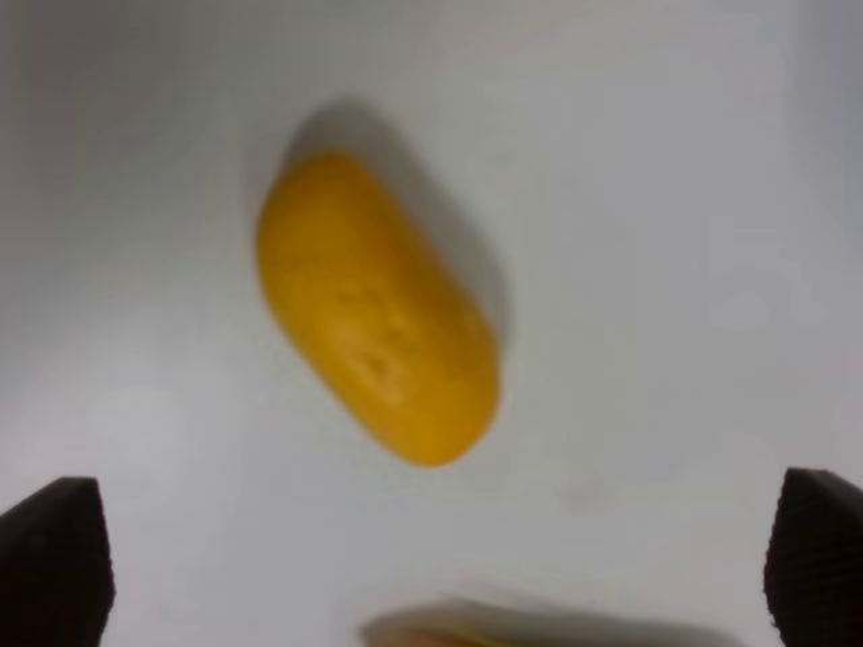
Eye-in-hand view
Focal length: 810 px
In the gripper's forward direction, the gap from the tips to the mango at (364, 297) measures 13 cm.
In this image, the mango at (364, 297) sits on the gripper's left.
